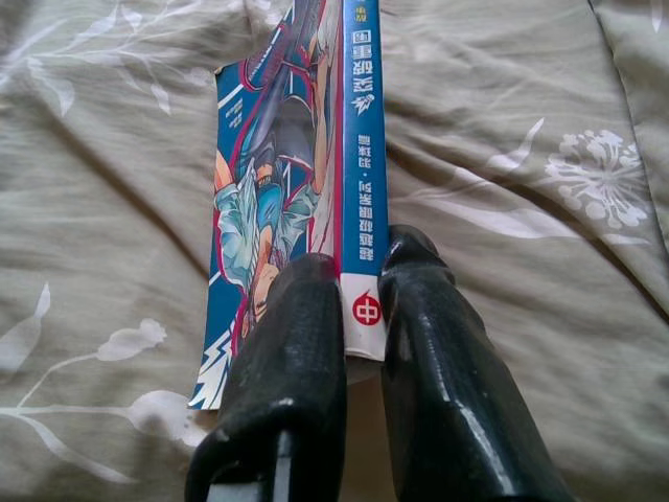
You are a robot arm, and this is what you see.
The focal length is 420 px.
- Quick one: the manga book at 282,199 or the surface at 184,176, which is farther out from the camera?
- The surface at 184,176.
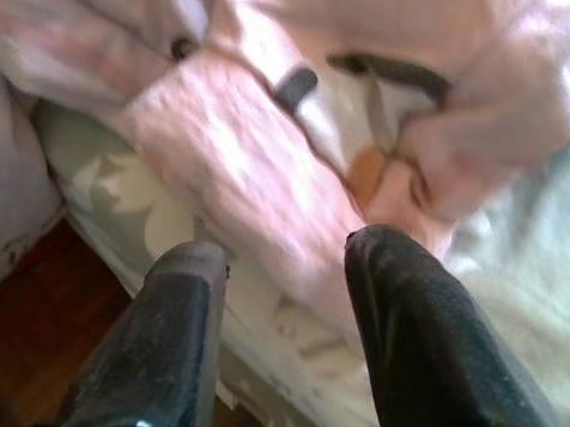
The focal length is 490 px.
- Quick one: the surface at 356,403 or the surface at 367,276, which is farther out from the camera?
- The surface at 356,403.
